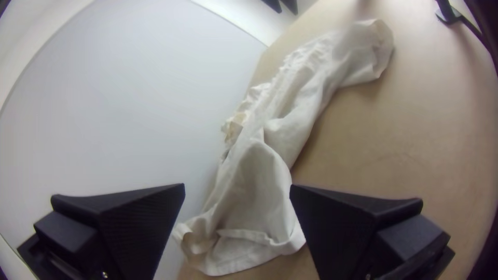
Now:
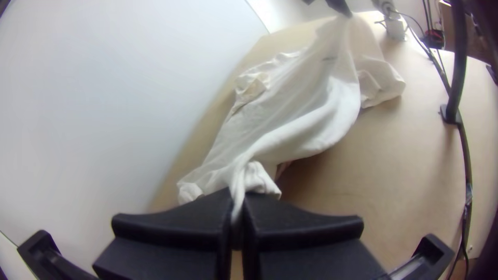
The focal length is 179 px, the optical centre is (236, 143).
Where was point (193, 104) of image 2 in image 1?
[215, 137]
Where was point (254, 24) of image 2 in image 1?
[251, 46]
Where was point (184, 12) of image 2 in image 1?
[180, 55]
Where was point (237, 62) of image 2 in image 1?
[248, 86]
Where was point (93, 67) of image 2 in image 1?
[109, 125]
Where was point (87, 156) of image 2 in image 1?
hidden
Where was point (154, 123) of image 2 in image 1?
[180, 164]
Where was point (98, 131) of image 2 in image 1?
[126, 182]
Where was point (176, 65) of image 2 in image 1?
[187, 105]
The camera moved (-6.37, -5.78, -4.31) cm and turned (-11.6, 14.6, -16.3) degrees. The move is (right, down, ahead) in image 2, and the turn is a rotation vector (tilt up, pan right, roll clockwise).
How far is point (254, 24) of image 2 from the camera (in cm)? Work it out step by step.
Match in image 1: (251, 46)
Lens distortion: too large to triangulate
Estimated depth: about 101.3 cm
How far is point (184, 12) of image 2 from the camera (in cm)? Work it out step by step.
Match in image 1: (180, 55)
Lens distortion: too large to triangulate
Estimated depth: about 67.0 cm
